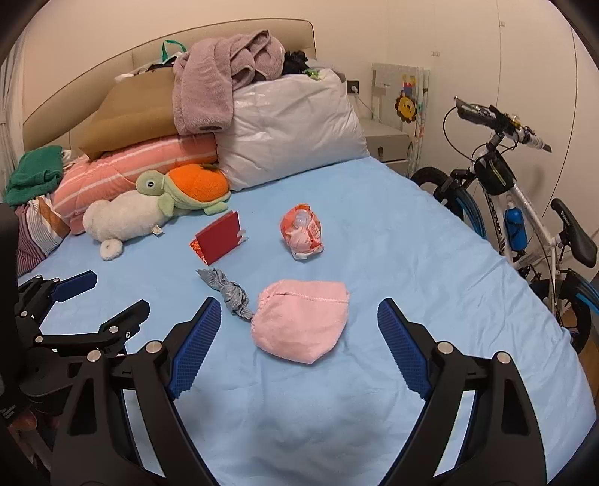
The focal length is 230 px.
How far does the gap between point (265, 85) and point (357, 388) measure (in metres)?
0.686

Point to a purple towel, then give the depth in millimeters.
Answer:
[210,86], 457 millimeters

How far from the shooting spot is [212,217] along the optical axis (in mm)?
530

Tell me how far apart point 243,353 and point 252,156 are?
1.546ft

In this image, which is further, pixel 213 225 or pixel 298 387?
pixel 213 225

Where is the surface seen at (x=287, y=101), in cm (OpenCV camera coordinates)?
(-3.1, -37.6, 54.2)

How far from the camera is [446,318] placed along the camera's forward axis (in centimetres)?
29.7

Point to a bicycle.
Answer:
(516, 209)

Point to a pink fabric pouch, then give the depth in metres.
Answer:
(303, 321), 0.264 metres

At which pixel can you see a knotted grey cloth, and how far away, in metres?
(230, 294), 0.334 metres

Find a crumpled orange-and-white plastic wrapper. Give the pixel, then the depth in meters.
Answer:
(302,233), 0.393 meters

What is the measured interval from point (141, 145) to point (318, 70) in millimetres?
592

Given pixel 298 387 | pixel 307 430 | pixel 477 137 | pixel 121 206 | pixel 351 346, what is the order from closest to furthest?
pixel 307 430, pixel 298 387, pixel 351 346, pixel 121 206, pixel 477 137

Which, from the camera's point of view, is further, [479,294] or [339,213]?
[339,213]

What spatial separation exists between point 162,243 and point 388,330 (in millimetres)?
513

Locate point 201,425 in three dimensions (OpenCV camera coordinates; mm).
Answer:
(-123, 233, 200)

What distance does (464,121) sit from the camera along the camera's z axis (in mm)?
821

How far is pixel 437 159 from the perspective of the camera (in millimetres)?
1092

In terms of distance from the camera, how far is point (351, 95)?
1220 mm

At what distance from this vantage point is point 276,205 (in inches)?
21.72

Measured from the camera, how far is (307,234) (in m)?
0.394

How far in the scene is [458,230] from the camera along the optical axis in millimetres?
452

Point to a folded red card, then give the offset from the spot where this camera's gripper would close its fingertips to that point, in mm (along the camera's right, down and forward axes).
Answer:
(221, 241), offset (-145, -36, 280)
